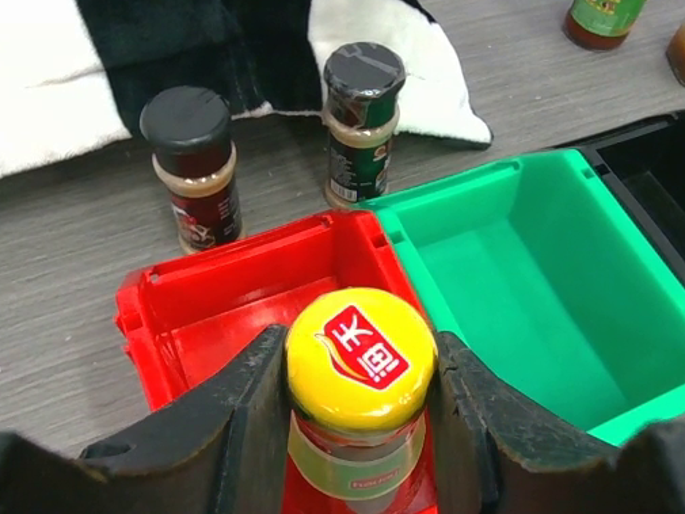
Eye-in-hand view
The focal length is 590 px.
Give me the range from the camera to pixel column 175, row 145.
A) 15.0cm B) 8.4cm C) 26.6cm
C
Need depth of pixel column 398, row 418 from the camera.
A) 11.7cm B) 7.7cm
A
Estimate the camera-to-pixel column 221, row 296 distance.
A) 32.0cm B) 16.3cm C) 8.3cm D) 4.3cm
A
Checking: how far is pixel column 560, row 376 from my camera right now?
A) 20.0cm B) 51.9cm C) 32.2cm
C
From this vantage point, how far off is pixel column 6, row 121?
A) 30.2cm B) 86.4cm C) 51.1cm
A
